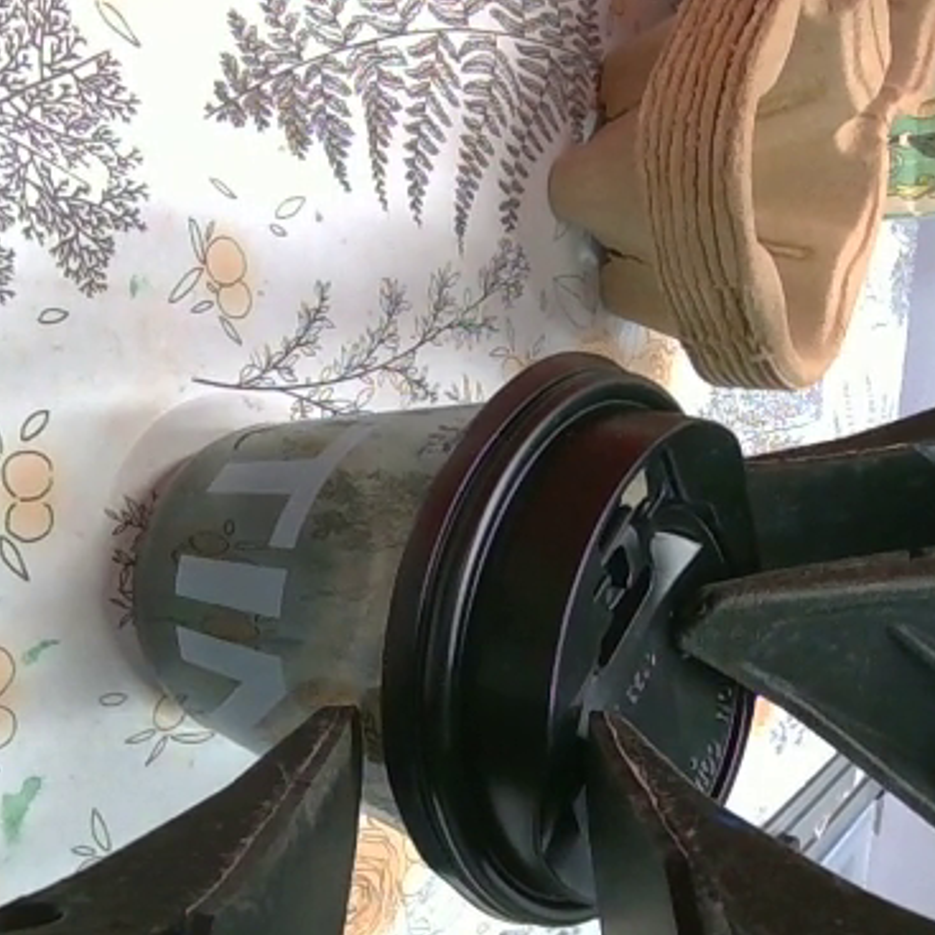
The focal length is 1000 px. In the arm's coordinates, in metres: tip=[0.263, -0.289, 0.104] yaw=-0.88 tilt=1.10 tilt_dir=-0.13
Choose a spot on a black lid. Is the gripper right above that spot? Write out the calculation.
Black lid: at (587, 503)
Going straight down, the gripper lands at: (233, 676)
Gap right in the image ≈ 0.005 m
Gap up in the image ≈ 0.035 m
Image right, in the arm's axes = (cos(yaw), sin(yaw)) = (cos(-0.88), sin(-0.88)) = (0.637, -0.771)
Image up, in the arm's axes = (-sin(yaw), cos(yaw)) = (0.771, 0.637)
Move = gap right × image right + gap up × image up = 0.005 × (0.637, -0.771) + 0.035 × (0.771, 0.637) = (0.030, 0.018) m
Target = tip + move = (0.263, -0.289) + (0.030, 0.018) = (0.293, -0.271) m
Distance to move = √(0.030² + 0.018²) = 0.035 m
Lined up (within 0.02 m)? 0.035 ≥ 0.02, so no
